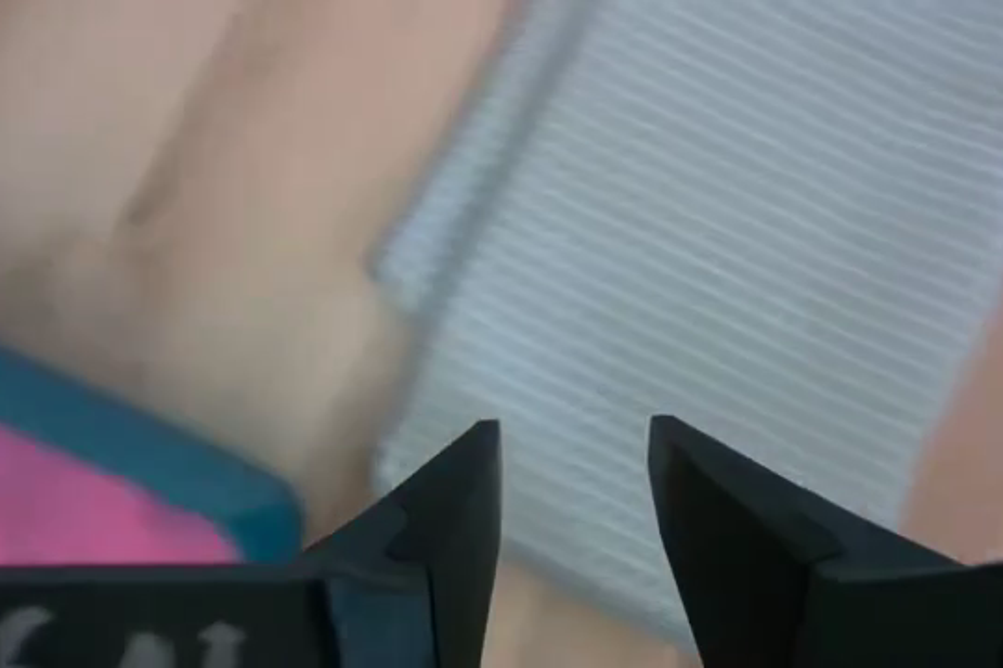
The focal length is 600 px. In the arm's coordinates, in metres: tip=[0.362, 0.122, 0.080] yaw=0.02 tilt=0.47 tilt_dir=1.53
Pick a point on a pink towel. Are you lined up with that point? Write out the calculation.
Pink towel: at (17, 507)
Where the gripper would land: (542, 431)
Error right in the image ≈ -0.135 m
Error up in the image ≈ -0.018 m
Image right, in the arm's axes = (cos(yaw), sin(yaw)) = (cos(0.02), sin(0.02)) = (1.000, 0.020)
Image up, in the arm's axes = (-sin(yaw), cos(yaw)) = (-0.020, 1.000)
Move = error right × image right + error up × image up = -0.135 × (1.000, 0.020) + (-0.018) × (-0.020, 1.000) = (-0.135, -0.021) m
Goal = tip + move = (0.362, 0.122) + (-0.135, -0.021) = (0.227, 0.101) m
Distance to move = √((-0.135)² + (-0.021)²) = 0.137 m
Lined up (within 0.02 m)? 0.137 ≥ 0.02, so no
